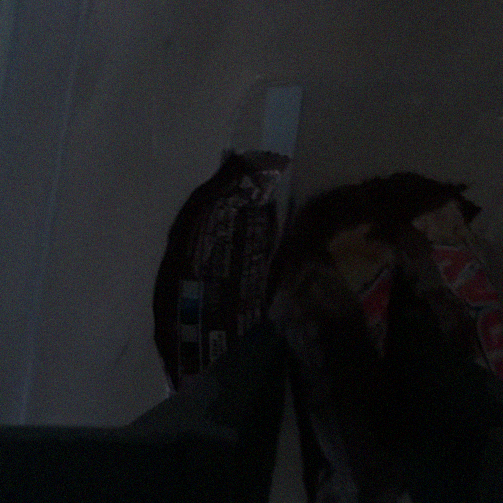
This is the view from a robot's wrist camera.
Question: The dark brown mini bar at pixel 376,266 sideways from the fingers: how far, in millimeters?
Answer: right by 8 mm

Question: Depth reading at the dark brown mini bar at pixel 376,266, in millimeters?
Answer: 92 mm

